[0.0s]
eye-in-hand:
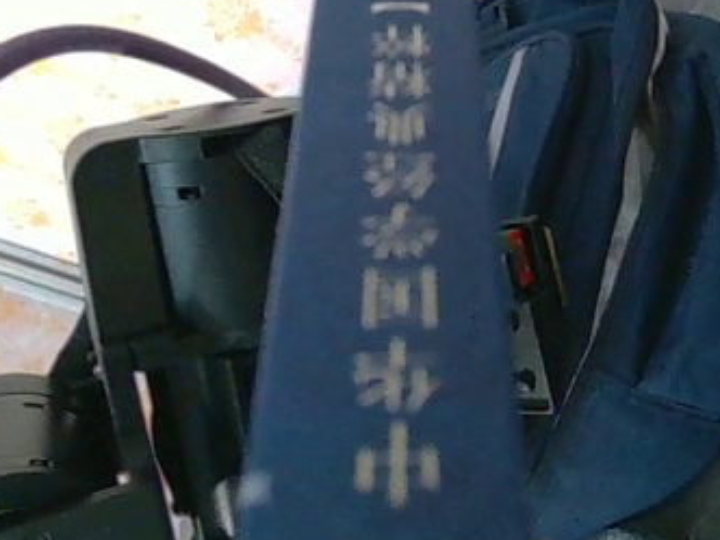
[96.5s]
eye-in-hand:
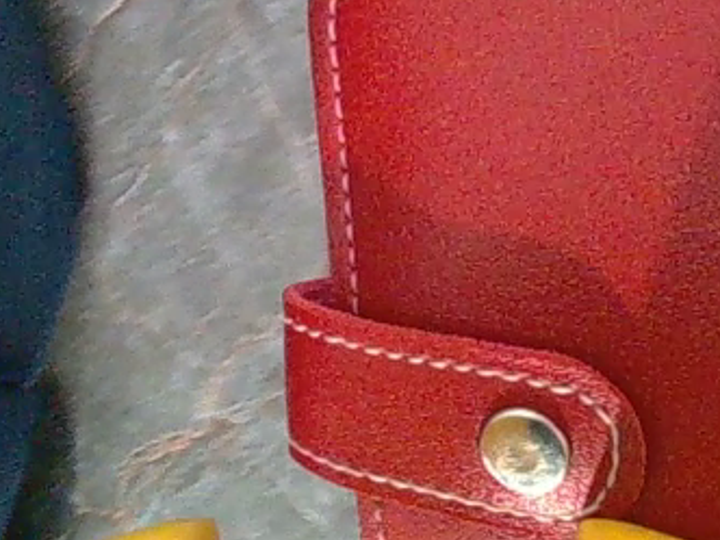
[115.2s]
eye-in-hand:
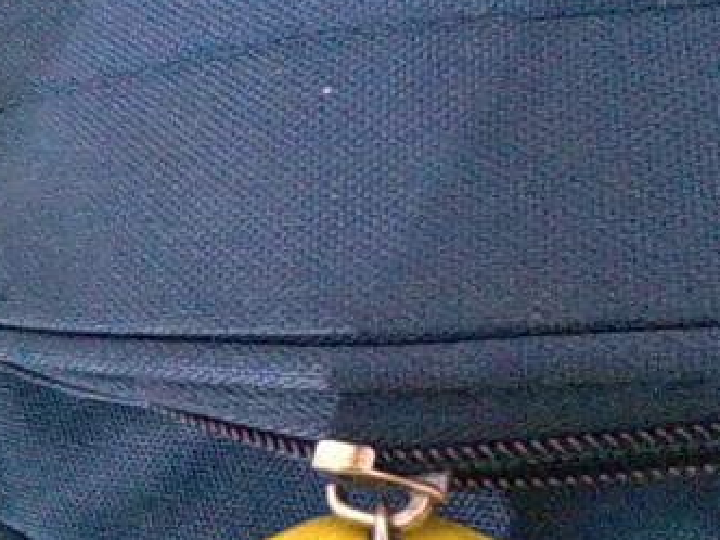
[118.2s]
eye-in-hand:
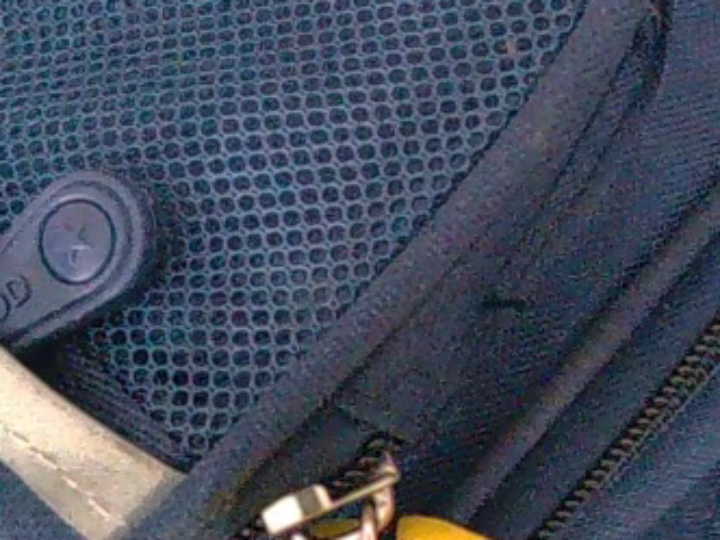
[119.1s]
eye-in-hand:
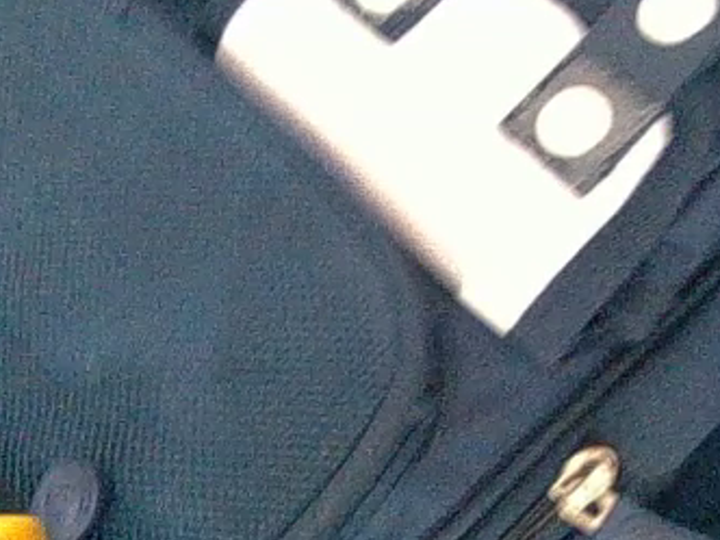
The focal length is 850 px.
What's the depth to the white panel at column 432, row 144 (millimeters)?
187mm.
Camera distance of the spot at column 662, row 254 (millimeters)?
171mm.
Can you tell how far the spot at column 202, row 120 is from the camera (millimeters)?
192mm.
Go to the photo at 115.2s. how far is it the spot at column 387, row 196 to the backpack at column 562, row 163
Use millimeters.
22mm.
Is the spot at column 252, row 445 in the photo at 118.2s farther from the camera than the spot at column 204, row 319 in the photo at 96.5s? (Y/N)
N.
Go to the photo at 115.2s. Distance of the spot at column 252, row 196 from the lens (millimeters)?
115mm.
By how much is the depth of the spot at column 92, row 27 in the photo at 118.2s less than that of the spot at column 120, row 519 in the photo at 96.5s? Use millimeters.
46mm.
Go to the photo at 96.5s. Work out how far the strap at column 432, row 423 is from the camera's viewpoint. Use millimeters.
92mm.
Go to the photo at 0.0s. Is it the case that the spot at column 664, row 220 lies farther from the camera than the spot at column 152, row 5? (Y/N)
N.
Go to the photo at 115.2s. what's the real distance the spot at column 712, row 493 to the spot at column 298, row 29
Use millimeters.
80mm.
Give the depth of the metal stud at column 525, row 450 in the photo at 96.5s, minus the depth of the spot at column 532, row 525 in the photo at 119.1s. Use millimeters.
-78mm.
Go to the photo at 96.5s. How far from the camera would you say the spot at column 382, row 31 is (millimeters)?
92mm.
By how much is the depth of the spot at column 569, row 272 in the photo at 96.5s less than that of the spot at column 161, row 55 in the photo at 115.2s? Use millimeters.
39mm.
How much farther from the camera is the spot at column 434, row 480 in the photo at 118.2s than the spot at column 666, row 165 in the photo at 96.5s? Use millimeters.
22mm.
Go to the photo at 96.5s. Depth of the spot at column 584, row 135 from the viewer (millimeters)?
82mm.
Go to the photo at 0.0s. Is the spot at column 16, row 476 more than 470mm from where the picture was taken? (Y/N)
N.
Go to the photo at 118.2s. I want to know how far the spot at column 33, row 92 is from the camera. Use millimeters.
95mm.
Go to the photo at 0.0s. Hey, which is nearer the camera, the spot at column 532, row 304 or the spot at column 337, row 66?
The spot at column 337, row 66.
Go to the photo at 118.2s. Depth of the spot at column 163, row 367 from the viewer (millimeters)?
87mm.
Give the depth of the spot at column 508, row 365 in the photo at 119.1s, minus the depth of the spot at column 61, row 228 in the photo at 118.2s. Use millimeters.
85mm.
